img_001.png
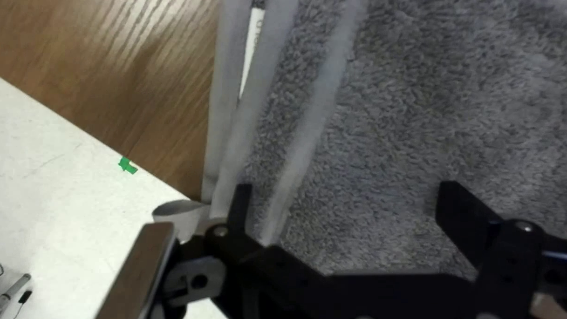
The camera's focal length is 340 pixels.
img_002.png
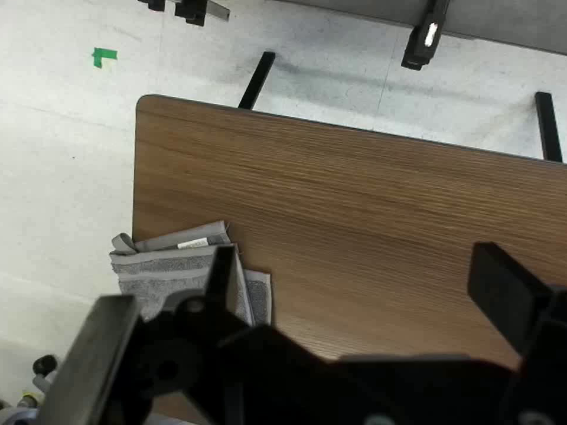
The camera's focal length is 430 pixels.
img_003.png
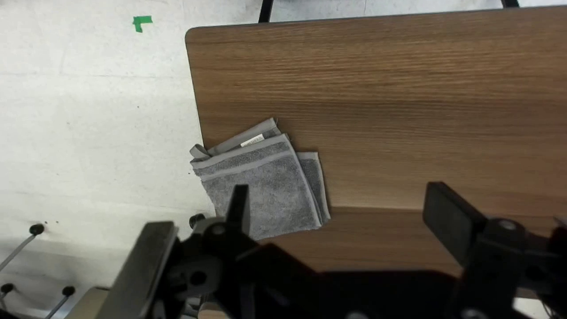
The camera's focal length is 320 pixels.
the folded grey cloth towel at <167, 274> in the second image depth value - 0.510 m
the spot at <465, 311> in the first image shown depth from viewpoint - 0.071 m
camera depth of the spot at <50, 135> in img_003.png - 1.346 m
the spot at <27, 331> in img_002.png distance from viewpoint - 1.497 m
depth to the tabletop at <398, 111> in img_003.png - 0.427 m
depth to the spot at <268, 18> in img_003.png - 0.911 m
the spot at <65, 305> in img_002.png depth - 1.419 m
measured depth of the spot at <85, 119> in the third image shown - 1.281 m
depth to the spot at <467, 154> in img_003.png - 0.436 m
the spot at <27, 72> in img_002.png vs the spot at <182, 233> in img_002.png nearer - the spot at <182, 233> in img_002.png
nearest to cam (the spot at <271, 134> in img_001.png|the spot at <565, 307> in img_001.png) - the spot at <565, 307> in img_001.png
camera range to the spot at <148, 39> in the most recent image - 1.103 m
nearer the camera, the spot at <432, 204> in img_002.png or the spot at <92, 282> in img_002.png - the spot at <432, 204> in img_002.png
